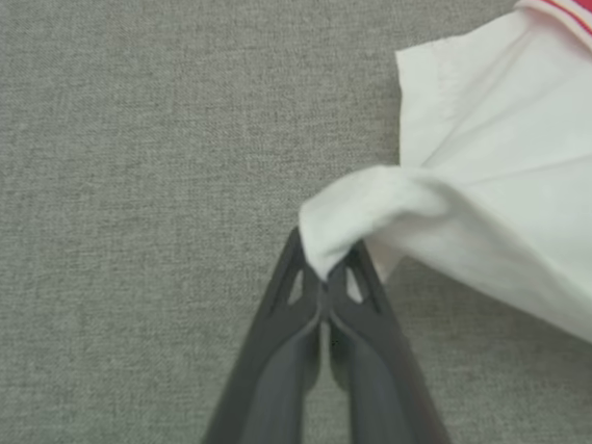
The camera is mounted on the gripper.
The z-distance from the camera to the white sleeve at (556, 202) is 12.0 centimetres.
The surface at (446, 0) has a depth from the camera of 18.3 centimetres.
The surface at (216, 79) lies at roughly 17.6 centimetres from the camera.
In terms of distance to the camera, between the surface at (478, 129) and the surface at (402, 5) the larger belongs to the surface at (402, 5).
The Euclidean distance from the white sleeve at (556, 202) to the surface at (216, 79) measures 11.5 centimetres.
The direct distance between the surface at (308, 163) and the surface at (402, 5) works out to 7.5 centimetres.
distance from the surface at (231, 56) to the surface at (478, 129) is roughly 9.0 centimetres
